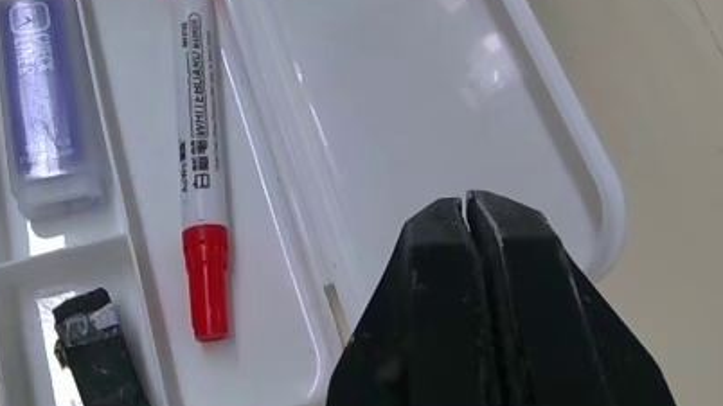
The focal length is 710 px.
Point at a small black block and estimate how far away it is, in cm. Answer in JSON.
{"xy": [99, 367], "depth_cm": 18.6}
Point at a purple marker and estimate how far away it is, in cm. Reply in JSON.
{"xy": [40, 58], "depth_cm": 22.4}
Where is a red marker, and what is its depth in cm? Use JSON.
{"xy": [196, 182], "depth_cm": 21.7}
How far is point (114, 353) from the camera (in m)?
0.19
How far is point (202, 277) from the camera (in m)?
0.21
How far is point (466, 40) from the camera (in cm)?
18.7
